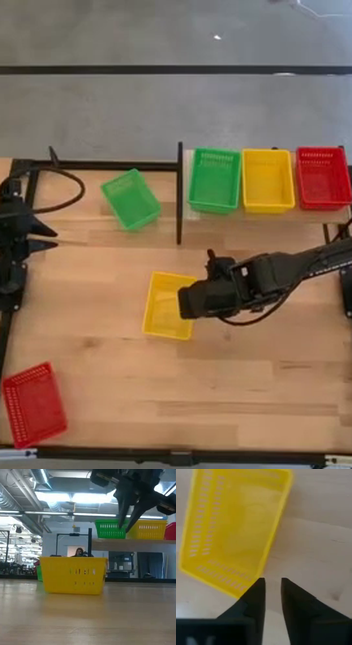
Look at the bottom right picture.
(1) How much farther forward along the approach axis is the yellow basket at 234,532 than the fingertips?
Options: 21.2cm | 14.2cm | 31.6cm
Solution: 14.2cm
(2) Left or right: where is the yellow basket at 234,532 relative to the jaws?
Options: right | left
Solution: left
